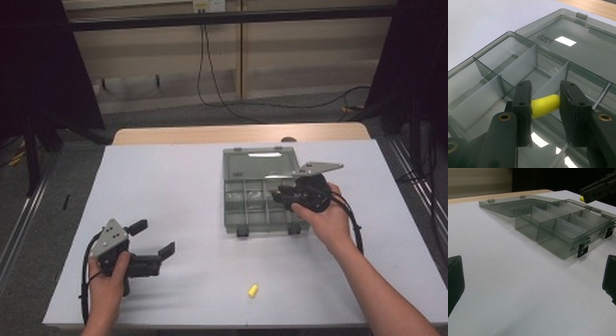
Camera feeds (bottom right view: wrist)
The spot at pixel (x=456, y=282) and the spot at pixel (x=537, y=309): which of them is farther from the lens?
spot at pixel (x=537, y=309)
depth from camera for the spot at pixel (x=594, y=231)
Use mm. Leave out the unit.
276
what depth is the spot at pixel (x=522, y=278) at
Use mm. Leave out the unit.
203
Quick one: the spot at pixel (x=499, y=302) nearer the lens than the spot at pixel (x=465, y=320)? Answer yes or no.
no
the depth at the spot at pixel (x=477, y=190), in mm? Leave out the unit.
1610
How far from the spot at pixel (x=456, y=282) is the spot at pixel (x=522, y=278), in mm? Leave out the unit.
127
